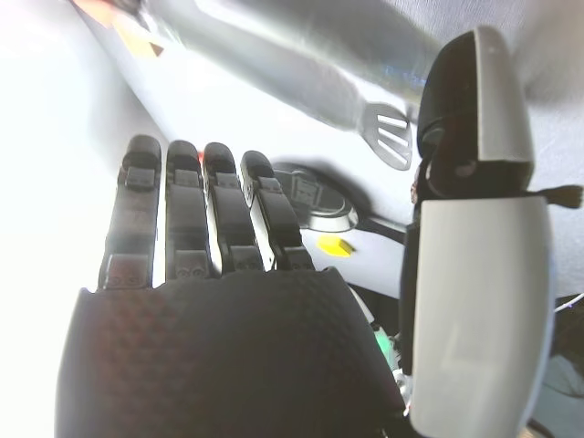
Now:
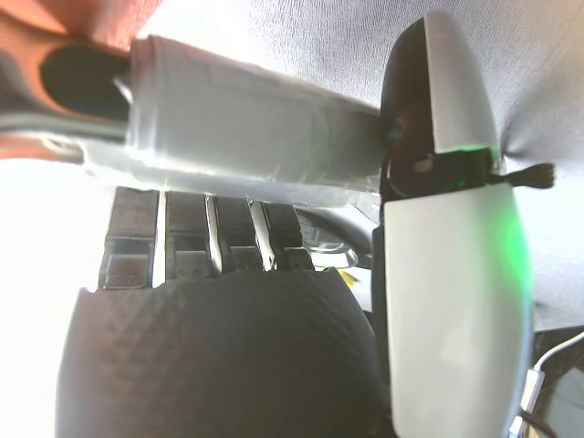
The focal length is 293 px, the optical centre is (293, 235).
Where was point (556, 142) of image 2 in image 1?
[551, 83]
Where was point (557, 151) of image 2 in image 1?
[552, 94]
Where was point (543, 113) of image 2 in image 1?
[540, 52]
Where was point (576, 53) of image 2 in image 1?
out of view
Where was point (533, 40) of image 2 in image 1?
out of view
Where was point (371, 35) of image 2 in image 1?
out of view
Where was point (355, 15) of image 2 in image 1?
out of view
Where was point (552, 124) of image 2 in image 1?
[548, 63]
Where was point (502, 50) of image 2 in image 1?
out of view
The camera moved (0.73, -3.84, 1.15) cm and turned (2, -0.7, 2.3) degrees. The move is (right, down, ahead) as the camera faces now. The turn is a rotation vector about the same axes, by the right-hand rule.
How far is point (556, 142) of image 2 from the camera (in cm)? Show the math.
In image 1: (551, 83)
Lens distortion: too large to triangulate
Depth: about 14.7 cm
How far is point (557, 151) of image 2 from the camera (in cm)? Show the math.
In image 1: (552, 94)
Lens distortion: too large to triangulate
Depth: about 15.2 cm
